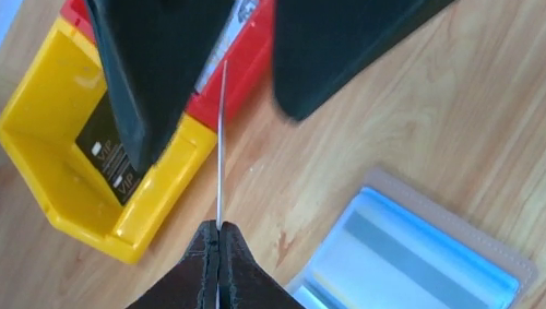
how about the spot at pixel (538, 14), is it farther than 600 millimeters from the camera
Nope.

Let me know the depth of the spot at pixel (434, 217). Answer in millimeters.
271

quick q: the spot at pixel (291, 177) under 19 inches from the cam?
Yep.

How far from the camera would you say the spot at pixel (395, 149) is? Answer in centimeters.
29.8

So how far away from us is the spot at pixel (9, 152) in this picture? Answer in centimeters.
37.4

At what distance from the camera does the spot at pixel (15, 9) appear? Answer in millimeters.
612

